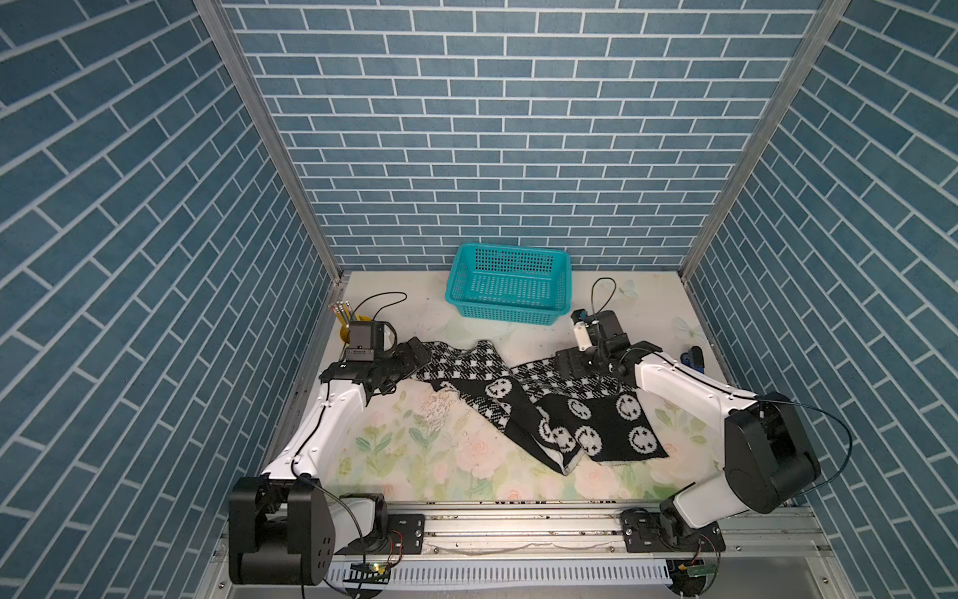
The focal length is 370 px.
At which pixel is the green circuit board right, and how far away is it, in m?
(711, 568), 0.706 m
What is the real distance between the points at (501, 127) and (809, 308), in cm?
79.8
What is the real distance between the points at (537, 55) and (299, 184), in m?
0.694
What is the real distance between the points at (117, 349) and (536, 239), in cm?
95.8
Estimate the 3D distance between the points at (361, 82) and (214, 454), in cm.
84.2
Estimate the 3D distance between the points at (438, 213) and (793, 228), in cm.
88.6
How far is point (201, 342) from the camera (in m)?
0.696
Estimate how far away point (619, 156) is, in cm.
95.8
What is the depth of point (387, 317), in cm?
111.3
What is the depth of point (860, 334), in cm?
67.2
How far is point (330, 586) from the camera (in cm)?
68.8
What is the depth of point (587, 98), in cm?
84.5
